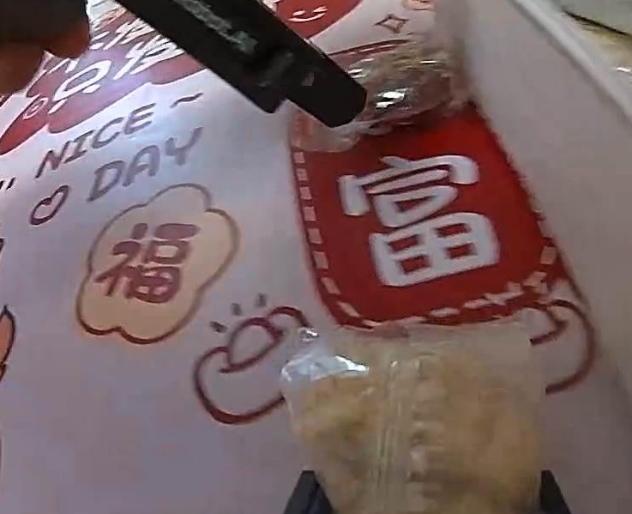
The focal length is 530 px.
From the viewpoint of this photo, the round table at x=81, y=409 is 179 mm away.
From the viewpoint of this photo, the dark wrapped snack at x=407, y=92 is 210 mm away.
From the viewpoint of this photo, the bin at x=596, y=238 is 124 mm away.
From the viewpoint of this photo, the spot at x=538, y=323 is 151 mm away.
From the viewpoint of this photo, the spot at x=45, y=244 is 257 mm away.
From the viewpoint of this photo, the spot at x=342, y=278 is 183 mm away.
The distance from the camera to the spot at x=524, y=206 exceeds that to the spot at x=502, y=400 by 78 mm.
